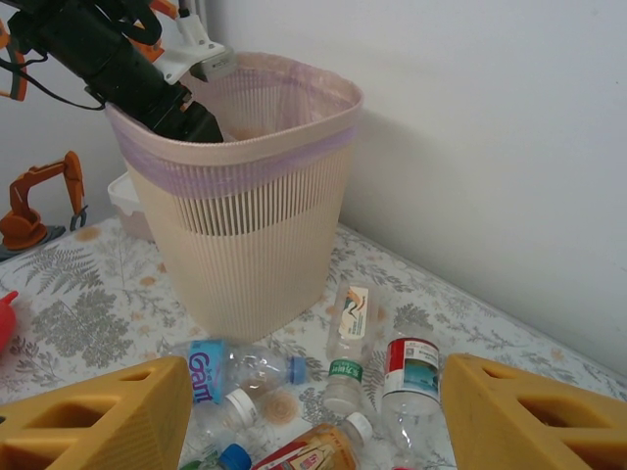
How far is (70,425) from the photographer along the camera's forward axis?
0.235 feet

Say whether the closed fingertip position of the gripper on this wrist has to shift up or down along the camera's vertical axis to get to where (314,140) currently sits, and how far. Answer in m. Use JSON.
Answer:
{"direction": "up", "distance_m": 0.122}

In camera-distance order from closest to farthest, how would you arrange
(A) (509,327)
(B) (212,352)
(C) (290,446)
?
(C) (290,446)
(B) (212,352)
(A) (509,327)

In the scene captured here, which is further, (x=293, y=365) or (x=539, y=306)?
(x=539, y=306)

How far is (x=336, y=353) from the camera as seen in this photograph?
0.465 meters

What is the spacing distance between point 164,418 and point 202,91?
1.670 ft

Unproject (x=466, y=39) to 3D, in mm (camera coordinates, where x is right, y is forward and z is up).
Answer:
(197, 494, 251)

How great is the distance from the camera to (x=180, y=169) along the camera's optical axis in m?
0.327

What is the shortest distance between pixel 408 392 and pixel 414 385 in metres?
0.011

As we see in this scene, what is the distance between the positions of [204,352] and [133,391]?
391 mm

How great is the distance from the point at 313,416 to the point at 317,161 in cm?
29.0

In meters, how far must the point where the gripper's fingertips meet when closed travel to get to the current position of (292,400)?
0.401

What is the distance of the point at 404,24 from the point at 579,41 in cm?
22.0

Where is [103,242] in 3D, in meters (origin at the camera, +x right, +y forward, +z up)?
(-0.363, 0.659, -0.014)

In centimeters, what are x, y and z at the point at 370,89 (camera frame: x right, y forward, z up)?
(9.1, 62.0, 23.3)

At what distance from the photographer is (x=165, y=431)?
80 millimetres

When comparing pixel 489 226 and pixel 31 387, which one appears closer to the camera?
pixel 31 387

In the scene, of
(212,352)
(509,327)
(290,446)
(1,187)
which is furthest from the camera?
(1,187)

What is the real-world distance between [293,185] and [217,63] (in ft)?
0.533

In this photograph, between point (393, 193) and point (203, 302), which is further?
point (393, 193)

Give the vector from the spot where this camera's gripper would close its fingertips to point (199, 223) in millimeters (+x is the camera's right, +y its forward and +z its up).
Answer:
(-109, 269, 44)

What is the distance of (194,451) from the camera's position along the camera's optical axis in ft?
1.260

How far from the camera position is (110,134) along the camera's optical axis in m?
0.725

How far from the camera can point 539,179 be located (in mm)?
510

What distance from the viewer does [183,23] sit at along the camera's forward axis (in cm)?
38.9

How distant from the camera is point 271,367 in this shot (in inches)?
18.58

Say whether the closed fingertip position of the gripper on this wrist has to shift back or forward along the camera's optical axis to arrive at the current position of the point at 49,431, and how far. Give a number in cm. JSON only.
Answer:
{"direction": "back", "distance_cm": 3.3}
